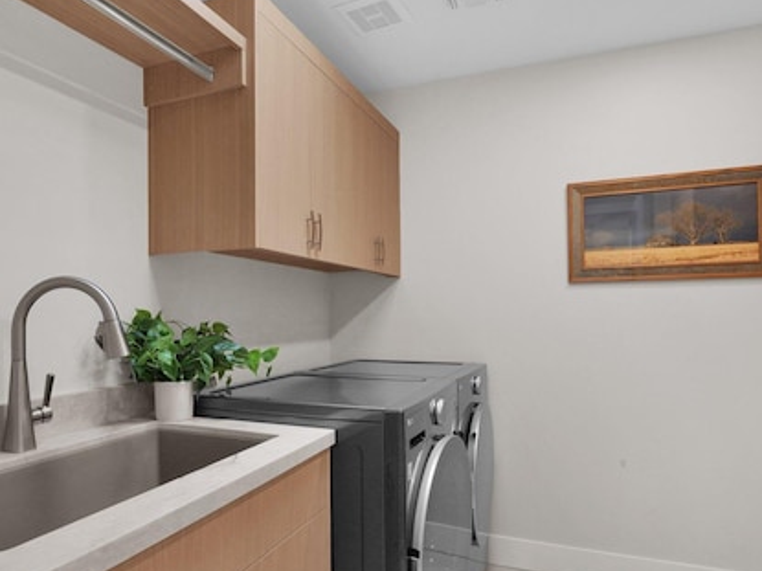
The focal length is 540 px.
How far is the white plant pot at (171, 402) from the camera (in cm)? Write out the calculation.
Opposite edges: (173, 381), (173, 423)
Actual size ~ 12.4 cm
Apparent size = 423 - 381 = 42 px
Depth = focal length * actual size / apparent size = 540 * 12.4 / 42 = 159.4 cm
